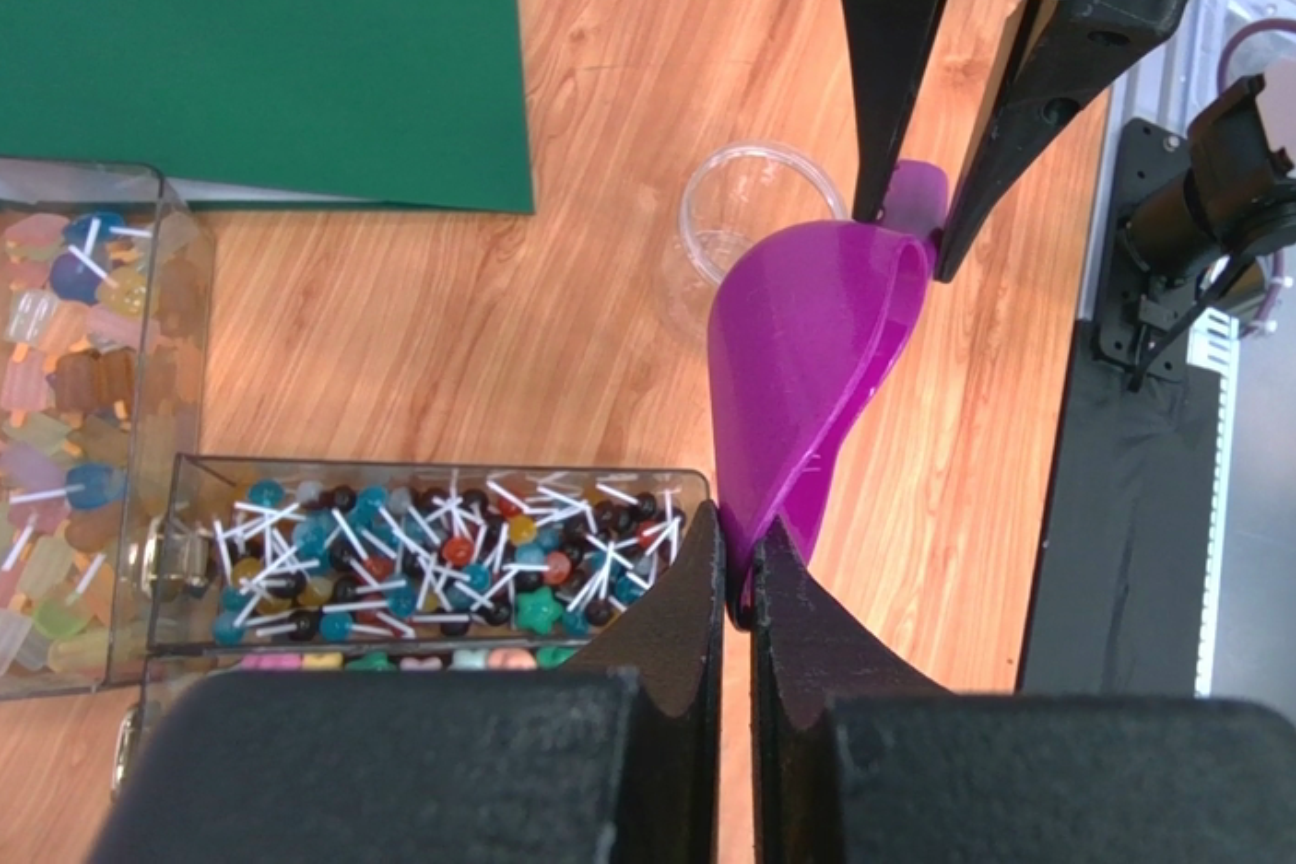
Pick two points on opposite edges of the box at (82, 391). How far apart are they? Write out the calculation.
True span ≈ 23.2 cm
Edges: (82, 163), (82, 689)
Span in pixels = 689 - 163 = 526 px
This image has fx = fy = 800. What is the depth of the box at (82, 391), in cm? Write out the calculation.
Depth = focal length * true span / span in pixels = 800 * 23.2 / 526 = 35.3 cm
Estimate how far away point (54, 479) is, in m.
0.353
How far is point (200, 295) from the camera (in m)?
0.391
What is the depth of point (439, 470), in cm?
37.1
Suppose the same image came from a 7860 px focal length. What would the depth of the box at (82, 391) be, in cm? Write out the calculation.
Depth = focal length * true span / span in pixels = 7860 * 23.2 / 526 = 346.7 cm
